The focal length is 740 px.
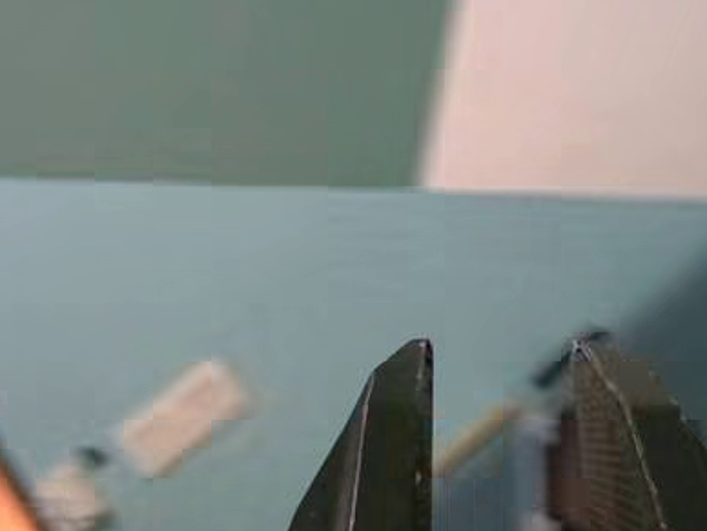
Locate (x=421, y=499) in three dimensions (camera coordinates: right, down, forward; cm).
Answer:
(0.7, 2.5, 8.0)

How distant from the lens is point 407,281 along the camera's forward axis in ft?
2.689

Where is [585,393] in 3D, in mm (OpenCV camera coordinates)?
(33, 18, 101)

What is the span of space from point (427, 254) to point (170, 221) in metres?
0.362

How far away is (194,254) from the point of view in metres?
0.919

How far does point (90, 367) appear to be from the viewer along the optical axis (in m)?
0.867

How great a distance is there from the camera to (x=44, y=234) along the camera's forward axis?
3.374 feet

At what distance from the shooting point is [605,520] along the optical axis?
0.089 metres

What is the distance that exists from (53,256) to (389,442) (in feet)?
3.155

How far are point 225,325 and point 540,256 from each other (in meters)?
0.360

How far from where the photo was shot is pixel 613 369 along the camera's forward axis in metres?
0.092

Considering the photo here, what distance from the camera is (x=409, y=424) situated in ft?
0.277

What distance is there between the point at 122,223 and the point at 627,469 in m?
1.003

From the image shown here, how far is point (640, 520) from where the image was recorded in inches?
2.92

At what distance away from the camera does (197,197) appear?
1020 millimetres

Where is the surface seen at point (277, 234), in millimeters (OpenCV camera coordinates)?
(-86, -36, 883)
